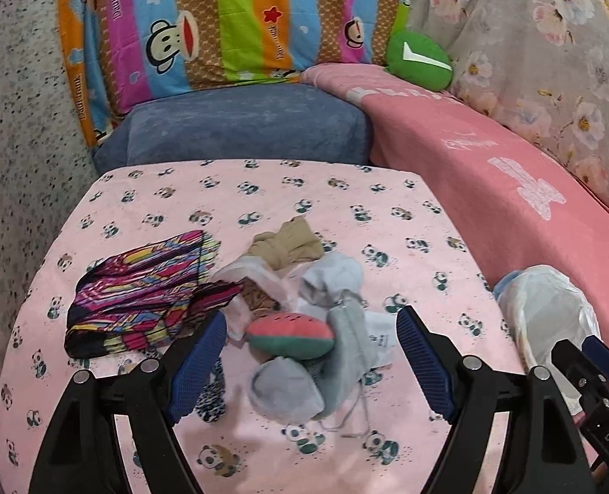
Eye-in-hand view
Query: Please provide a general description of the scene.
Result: A surface covered with a printed pink cloth holds several crumpled fabric items and a small red and green object. Behind it are a blue padded surface, a colorful striped fabric and a bed or couch with a pink cover. A bin with a white liner stands to the right, and black gripper parts appear in the foreground.
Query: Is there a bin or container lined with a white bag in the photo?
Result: Yes, a container lined with a white bag is visible.
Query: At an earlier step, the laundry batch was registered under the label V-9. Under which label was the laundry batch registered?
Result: The laundry batch was registered under the label V-9.
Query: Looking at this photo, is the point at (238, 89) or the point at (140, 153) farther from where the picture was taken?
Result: point at (238, 89)
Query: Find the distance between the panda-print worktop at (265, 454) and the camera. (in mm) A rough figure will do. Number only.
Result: 172
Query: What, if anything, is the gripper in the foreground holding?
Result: The gripper does not appear to be holding anything, as its jaws are open.
